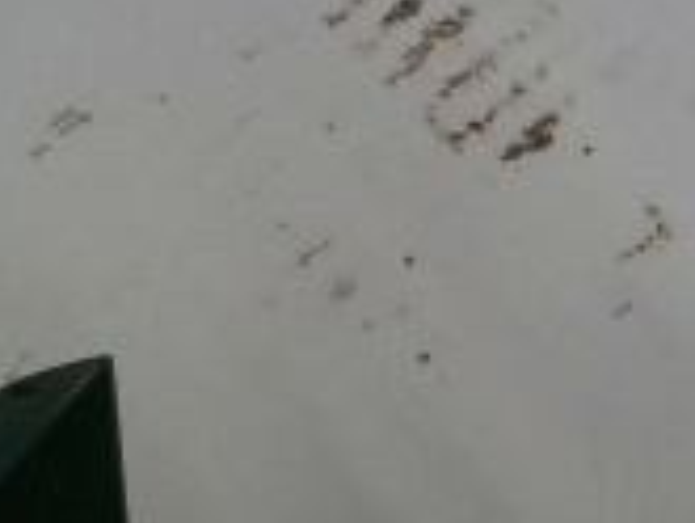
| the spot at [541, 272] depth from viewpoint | 19 centimetres |
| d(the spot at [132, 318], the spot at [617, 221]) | 10 centimetres |
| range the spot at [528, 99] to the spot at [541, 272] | 4 centimetres |
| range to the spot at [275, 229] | 20 centimetres |
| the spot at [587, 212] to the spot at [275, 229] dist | 7 centimetres |
